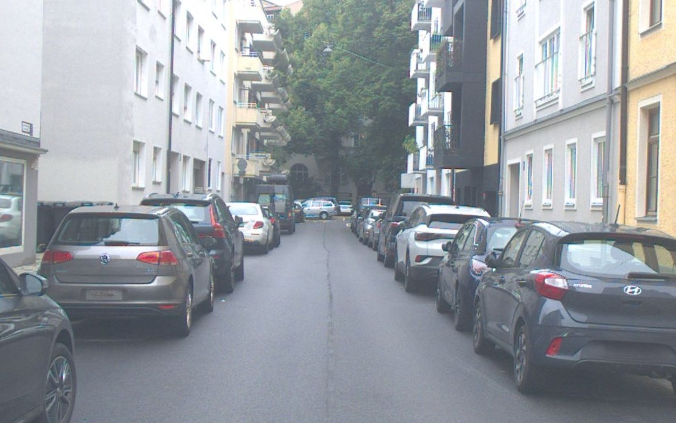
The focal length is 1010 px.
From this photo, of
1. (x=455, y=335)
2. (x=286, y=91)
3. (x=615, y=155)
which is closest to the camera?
(x=455, y=335)

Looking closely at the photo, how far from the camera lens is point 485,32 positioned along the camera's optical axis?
36.5m

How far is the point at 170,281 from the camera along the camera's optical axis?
11388 millimetres

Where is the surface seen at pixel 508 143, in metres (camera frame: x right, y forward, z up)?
(5.49, 32.34, 2.08)

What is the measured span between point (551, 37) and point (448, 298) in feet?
43.0

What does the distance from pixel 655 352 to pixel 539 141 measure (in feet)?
64.2

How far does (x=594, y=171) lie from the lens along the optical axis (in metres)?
22.0

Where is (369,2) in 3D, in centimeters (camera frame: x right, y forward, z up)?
(205, 6565, 1300)

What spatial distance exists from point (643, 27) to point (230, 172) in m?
39.2

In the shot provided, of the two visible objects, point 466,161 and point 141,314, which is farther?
point 466,161

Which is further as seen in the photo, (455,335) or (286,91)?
(286,91)

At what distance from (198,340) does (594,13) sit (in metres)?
14.8

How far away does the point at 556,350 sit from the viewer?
28.2ft

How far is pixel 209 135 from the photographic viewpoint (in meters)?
48.5

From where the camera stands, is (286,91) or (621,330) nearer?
(621,330)

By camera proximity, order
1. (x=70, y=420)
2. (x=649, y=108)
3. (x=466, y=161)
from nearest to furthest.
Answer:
(x=70, y=420)
(x=649, y=108)
(x=466, y=161)

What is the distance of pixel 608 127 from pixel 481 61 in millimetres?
16314

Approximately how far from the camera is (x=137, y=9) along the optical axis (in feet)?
104

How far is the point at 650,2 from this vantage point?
18921mm

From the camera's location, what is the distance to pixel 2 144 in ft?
60.9

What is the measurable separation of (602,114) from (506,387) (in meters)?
13.6

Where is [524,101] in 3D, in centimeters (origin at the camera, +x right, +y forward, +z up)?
(551, 2973, 310)

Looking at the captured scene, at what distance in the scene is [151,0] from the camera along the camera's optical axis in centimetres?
3374
